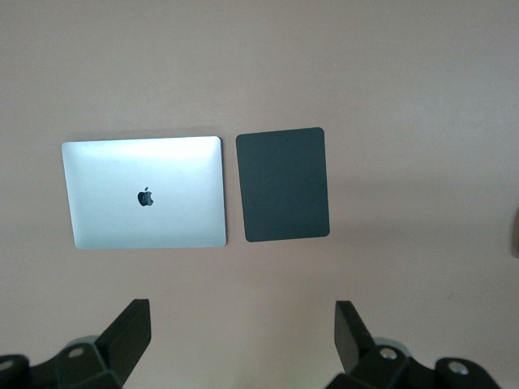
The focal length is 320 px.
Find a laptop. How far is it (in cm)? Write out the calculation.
Position in the image: (143, 194)
Opposite edges: (68, 197), (223, 191)
Apparent span = √((223 − 68)² + (197 − 191)²) = 155 px
True span ≈ 30.4 cm
Distance = focal length × true span / apparent span = 320 × 30.4 / 155 = 62.8 cm
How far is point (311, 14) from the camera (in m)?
0.549
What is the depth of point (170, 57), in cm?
56.7
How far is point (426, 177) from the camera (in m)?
0.589
